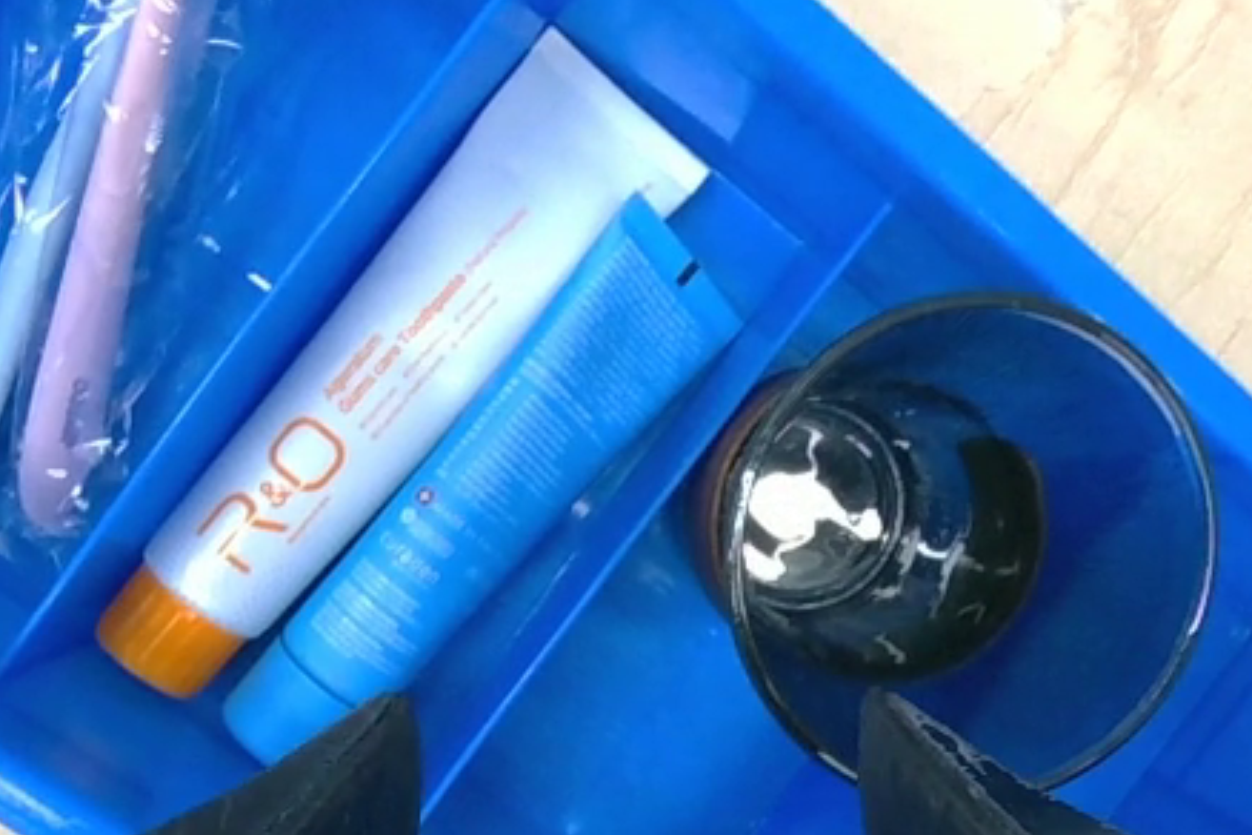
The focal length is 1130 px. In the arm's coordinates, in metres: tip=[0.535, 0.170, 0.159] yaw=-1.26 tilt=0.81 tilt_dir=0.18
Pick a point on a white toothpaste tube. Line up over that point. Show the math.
White toothpaste tube: pixel (558, 147)
Where the gripper would land: (569, 608)
Gap right in the picture ≈ -0.004 m
Gap up in the picture ≈ 0.107 m
Picture right, in the arm's axes = (cos(yaw), sin(yaw)) = (cos(-1.26), sin(-1.26)) = (0.306, -0.952)
Picture up, in the arm's axes = (-sin(yaw), cos(yaw)) = (0.952, 0.306)
Move = gap right * picture right + gap up * picture up = -0.004 * (0.306, -0.952) + 0.107 * (0.952, 0.306) = (0.101, 0.037) m
New position = tip + move = (0.535, 0.170) + (0.101, 0.037) = (0.636, 0.207) m
Distance to move = sqrt(0.101^2 + 0.037^2) = 0.108 m
Lined up already (within 0.02 m)? 0.108 >= 0.02, so no
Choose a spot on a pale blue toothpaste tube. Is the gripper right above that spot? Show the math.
Pale blue toothpaste tube: pixel (636, 318)
Where the gripper would land: (569, 608)
Gap right in the picture ≈ 0.014 m
Gap up in the picture ≈ 0.069 m
Picture right, in the arm's axes = (cos(yaw), sin(yaw)) = (cos(-1.26), sin(-1.26)) = (0.306, -0.952)
Picture up, in the arm's axes = (-sin(yaw), cos(yaw)) = (0.952, 0.306)
Move = gap right * picture right + gap up * picture up = 0.014 * (0.306, -0.952) + 0.069 * (0.952, 0.306) = (0.070, 0.008) m
New position = tip + move = (0.535, 0.170) + (0.070, 0.008) = (0.605, 0.178) m
Distance to move = sqrt(0.070^2 + 0.008^2) = 0.070 m
Lined up (within 0.02 m)? 0.070 >= 0.02, so no
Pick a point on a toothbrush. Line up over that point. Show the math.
Toothbrush: pixel (64, 430)
Where the gripper would land: (569, 608)
Gap right in the picture ≈ -0.108 m
Gap up in the picture ≈ 0.042 m
Picture right, in the arm's axes = (cos(yaw), sin(yaw)) = (cos(-1.26), sin(-1.26)) = (0.306, -0.952)
Picture up, in the arm's axes = (-sin(yaw), cos(yaw)) = (0.952, 0.306)
Move = gap right * picture right + gap up * picture up = -0.108 * (0.306, -0.952) + 0.042 * (0.952, 0.306) = (0.007, 0.116) m
New position = tip + move = (0.535, 0.170) + (0.007, 0.116) = (0.542, 0.286) m
Distance to move = sqrt(0.007^2 + 0.116^2) = 0.116 m
Lined up already (within 0.02 m)? 0.116 >= 0.02, so no
